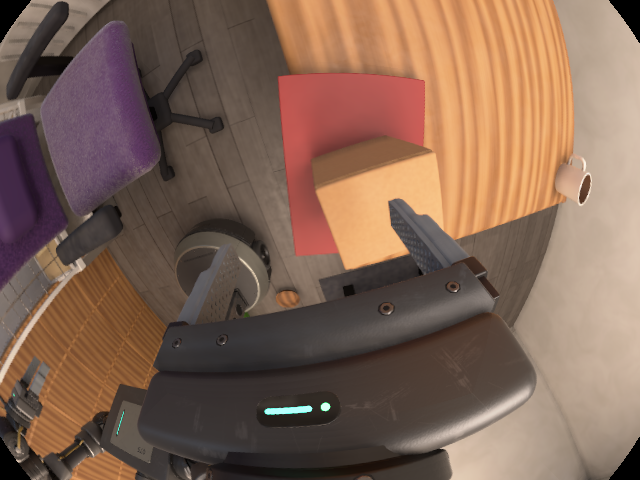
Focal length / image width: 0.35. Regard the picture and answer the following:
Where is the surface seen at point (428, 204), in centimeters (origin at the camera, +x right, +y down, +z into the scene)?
(10.9, -3.6, 20.7)

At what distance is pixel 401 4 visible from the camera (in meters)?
0.207

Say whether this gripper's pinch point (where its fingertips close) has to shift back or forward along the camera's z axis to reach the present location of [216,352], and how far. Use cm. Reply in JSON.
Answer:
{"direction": "back", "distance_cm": 9.5}

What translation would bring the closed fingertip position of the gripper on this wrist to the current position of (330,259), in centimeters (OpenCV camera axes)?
(6.9, 12.0, 118.6)

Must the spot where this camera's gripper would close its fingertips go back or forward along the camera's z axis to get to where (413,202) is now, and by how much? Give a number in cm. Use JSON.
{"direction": "forward", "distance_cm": 5.3}

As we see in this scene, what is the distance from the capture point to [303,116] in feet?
0.939

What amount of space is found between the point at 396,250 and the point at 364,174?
92 millimetres

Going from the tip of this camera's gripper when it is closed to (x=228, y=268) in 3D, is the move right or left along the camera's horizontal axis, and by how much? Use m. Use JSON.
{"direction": "left", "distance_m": 0.052}

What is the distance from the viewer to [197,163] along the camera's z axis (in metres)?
0.989

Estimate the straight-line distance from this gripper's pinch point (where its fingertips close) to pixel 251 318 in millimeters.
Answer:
91

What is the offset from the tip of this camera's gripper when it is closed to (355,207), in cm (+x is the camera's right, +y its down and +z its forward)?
(3.9, -2.6, 5.2)

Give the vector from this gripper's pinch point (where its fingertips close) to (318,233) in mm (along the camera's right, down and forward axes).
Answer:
(4, -7, 232)

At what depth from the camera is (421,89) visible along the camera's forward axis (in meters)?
0.267

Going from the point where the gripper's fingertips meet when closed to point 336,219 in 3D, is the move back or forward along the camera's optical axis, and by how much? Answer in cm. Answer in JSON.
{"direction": "forward", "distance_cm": 5.7}

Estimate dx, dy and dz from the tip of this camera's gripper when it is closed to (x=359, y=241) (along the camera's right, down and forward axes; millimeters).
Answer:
(46, 6, 71)

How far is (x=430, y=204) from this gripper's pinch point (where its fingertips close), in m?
0.133

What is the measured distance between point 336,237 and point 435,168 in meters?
0.118

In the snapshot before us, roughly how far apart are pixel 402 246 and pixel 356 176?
93 millimetres

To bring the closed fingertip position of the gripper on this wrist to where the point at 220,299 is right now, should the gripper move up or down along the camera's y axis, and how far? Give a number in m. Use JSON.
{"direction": "down", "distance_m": 0.038}

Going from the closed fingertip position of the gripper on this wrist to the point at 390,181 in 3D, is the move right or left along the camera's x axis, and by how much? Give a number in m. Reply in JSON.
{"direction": "right", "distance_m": 0.070}
